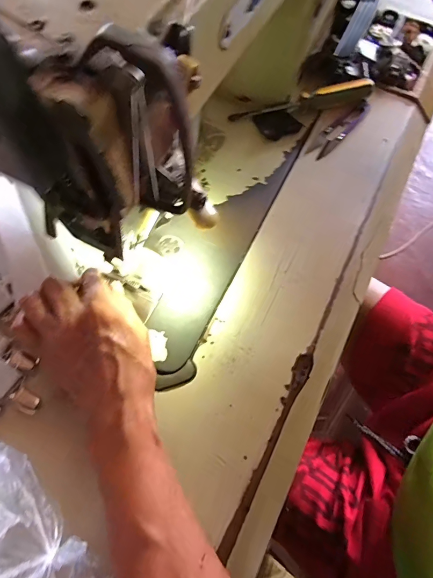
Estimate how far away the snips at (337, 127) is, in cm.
40.9
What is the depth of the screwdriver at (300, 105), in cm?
41.4
